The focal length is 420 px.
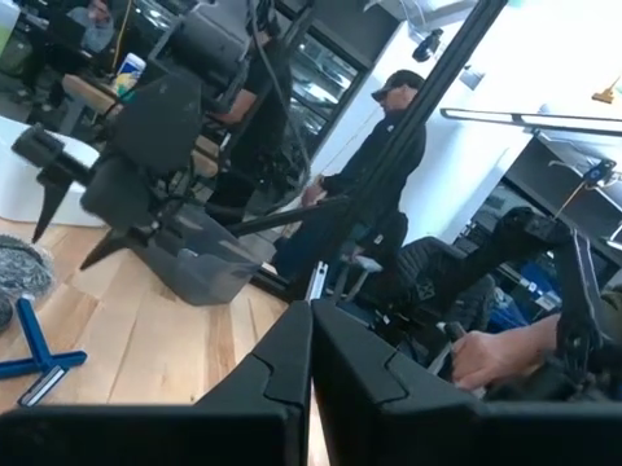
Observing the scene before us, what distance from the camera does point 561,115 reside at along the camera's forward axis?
295.4 centimetres

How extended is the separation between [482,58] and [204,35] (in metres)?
3.813

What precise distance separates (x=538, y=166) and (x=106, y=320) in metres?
4.690

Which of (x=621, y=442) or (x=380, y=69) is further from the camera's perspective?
(x=380, y=69)

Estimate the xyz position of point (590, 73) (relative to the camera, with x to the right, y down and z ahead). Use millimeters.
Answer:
(1669, -963, 2660)

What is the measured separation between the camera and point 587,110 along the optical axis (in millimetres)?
2849

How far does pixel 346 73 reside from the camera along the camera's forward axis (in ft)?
13.353

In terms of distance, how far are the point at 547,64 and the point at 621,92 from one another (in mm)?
625

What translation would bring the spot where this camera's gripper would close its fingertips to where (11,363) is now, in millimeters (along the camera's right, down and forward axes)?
(-232, 80, 191)

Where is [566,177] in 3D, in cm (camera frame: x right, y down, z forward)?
(252.3, -54.6, 436.6)

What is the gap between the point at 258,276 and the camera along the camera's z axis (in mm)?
831

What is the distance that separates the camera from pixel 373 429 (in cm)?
6.1

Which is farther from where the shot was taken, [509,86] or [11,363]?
[509,86]

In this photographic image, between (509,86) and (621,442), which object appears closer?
(621,442)

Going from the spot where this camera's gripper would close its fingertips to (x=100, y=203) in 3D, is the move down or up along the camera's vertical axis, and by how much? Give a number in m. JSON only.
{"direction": "up", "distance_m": 0.045}

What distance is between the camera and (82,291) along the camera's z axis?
0.452 m

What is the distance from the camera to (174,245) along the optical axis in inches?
17.15

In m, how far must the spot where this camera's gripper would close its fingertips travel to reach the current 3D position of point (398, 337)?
0.882

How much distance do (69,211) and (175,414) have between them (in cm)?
60.8

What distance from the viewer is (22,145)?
0.351 meters

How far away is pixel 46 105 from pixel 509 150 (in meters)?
4.049

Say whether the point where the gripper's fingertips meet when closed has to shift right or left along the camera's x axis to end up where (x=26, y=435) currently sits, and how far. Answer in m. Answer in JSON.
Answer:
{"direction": "left", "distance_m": 0.024}

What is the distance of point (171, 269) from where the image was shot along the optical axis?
1.940 ft

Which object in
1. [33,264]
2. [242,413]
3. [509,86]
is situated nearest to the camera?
[242,413]

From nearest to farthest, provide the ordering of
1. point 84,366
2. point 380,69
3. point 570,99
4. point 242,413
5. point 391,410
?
point 242,413 → point 391,410 → point 84,366 → point 570,99 → point 380,69

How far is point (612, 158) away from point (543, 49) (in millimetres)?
1746

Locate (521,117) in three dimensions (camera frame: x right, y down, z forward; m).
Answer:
(1.571, -0.872, 3.286)
